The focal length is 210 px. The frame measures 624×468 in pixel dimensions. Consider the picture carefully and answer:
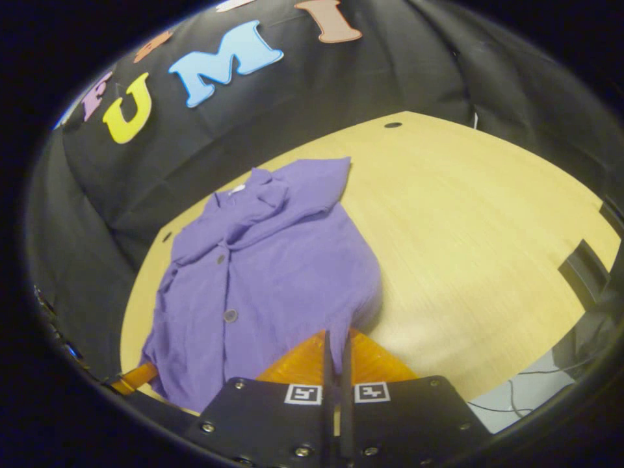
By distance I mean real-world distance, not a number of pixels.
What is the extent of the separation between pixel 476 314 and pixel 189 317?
0.379 meters

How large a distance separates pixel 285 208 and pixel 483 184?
0.326 metres

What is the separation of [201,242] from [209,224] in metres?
0.067

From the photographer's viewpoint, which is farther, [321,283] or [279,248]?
[279,248]

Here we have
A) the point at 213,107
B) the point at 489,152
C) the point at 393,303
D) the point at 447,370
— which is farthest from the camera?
the point at 213,107

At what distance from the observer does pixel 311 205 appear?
328 millimetres

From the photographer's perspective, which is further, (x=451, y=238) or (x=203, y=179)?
(x=203, y=179)

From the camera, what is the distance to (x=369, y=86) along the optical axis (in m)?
0.510

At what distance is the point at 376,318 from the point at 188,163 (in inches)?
30.55

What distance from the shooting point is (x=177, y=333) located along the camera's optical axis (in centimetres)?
25.2

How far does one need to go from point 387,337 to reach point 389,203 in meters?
0.203

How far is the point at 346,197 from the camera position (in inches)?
13.18

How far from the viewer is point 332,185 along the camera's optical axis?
360 mm

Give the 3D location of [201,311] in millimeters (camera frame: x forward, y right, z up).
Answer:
(269, -175, -131)

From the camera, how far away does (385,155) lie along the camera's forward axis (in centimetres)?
39.1

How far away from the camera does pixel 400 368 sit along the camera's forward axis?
0.256 ft

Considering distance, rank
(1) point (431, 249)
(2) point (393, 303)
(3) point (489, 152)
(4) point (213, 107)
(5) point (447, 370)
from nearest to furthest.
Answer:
(5) point (447, 370), (2) point (393, 303), (1) point (431, 249), (3) point (489, 152), (4) point (213, 107)

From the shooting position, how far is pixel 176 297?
12.64 inches

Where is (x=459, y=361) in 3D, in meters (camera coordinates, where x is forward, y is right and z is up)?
(0.107, 0.117, -0.120)

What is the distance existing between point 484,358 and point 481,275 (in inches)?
3.69

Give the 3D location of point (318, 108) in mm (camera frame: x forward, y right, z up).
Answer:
(563, 8, 460)

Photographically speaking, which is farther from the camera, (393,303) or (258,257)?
(258,257)

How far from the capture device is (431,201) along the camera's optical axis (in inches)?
9.79
